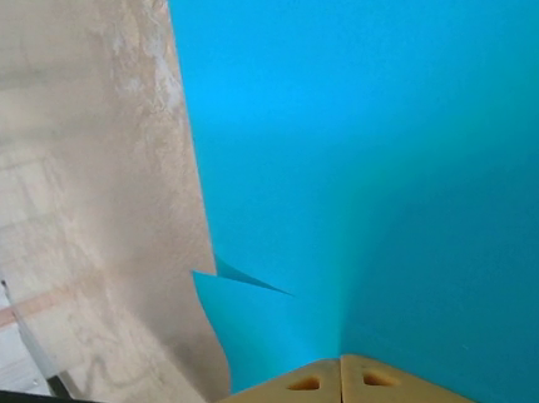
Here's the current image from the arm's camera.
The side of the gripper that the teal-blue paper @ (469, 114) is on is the right.
